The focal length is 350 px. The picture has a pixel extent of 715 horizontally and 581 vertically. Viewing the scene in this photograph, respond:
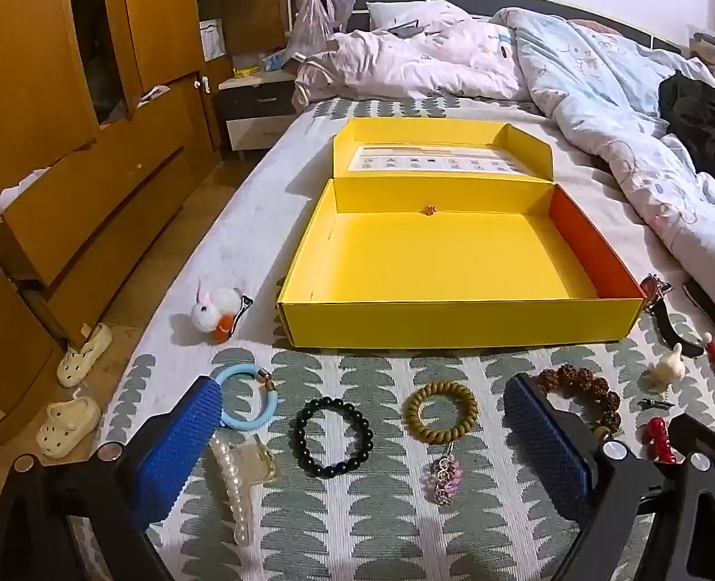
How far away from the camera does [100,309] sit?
83.9cm

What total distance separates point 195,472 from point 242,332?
5.79 inches

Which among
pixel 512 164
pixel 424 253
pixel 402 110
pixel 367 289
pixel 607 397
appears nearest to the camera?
pixel 607 397

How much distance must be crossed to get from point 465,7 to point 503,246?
145.6 cm

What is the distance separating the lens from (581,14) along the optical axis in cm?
105.0

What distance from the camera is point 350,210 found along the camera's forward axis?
1.619 feet

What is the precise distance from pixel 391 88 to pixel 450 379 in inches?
33.82

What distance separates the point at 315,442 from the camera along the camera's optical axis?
25.8cm

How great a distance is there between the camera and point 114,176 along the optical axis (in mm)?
773

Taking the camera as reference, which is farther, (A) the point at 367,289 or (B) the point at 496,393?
(A) the point at 367,289

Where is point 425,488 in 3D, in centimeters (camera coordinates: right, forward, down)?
(4.9, 22.7, 14.5)

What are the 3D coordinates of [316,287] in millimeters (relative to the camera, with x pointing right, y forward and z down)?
(-44, 378, -3)

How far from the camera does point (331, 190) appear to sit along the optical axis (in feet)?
1.525

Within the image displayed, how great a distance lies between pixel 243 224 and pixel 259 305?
17.9cm

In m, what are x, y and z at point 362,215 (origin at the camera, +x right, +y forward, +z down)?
(0.007, 0.489, -0.104)

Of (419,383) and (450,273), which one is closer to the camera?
(419,383)

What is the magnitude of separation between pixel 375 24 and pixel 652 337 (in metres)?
1.498

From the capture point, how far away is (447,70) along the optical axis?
2.823 ft

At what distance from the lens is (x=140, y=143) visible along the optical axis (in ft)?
2.825

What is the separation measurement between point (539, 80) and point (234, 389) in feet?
3.563

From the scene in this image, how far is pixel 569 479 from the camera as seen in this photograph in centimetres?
6.6

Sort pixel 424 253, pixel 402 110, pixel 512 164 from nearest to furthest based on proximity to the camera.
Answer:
pixel 424 253 < pixel 512 164 < pixel 402 110

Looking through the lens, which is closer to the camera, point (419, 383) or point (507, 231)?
point (419, 383)
